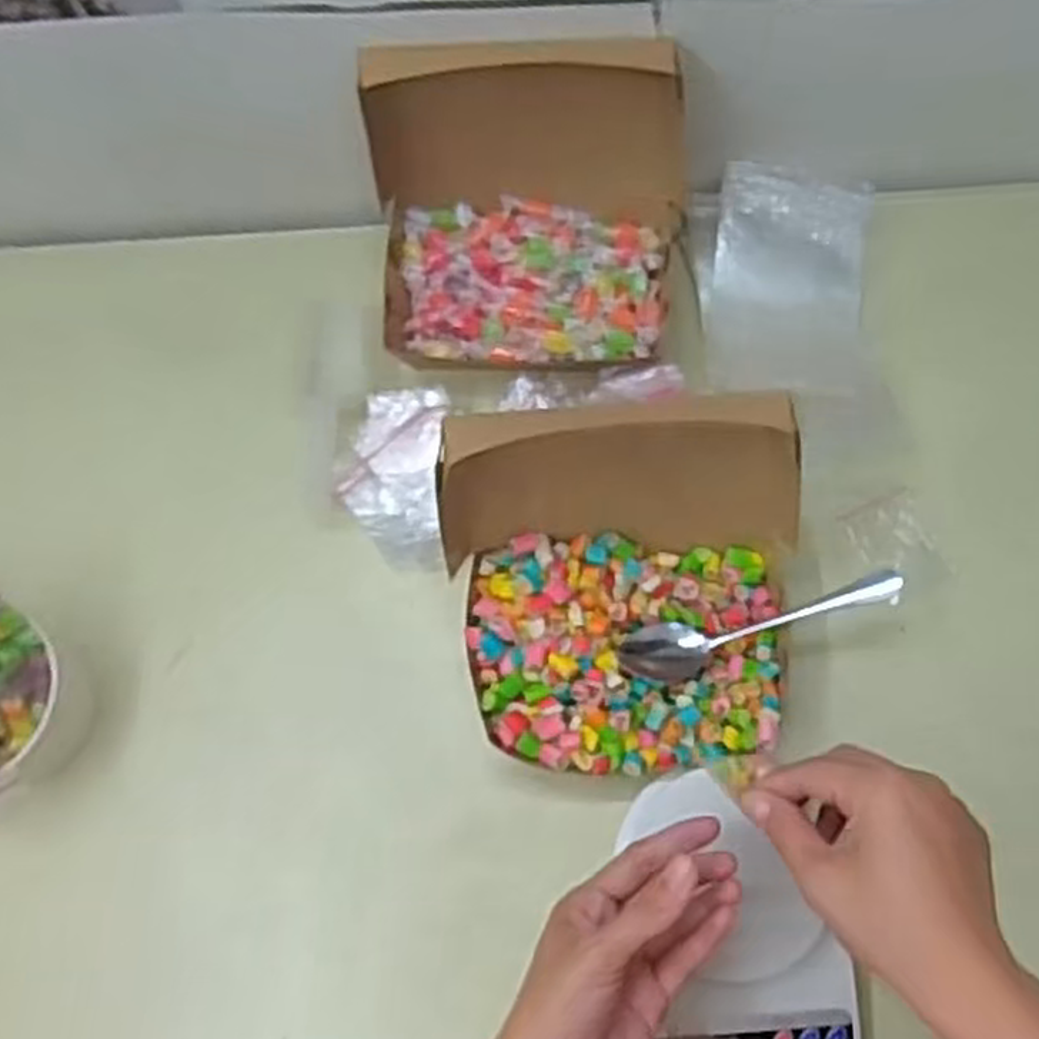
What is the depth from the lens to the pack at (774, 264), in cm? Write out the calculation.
Edges: (775, 168), (775, 390)
Physical size across the line of sight ≈ 15.0 cm
Size in the image = 390 − 168 = 222 px
Focal length ≈ 1070 px
Distance from the camera = focal length × physical size / size in the image = 1070 × 15.0 / 222 = 72.3 cm
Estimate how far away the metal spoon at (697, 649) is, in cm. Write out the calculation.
Edges: (620, 664), (897, 601)
Physical size across the line of sight ≈ 16.4 cm
Size in the image = √((897 − 620)² + (664 − 601)²) = 284 px
Distance from the camera = focal length × physical size / size in the image = 1070 × 16.4 / 284 = 61.8 cm
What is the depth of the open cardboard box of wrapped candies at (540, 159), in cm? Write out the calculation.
Edges: (529, 44), (529, 368)
Physical size across the line of sight ≈ 19.8 cm
Size in the image = 368 − 44 = 324 px
Distance from the camera = focal length × physical size / size in the image = 1070 × 19.8 / 324 = 65.4 cm
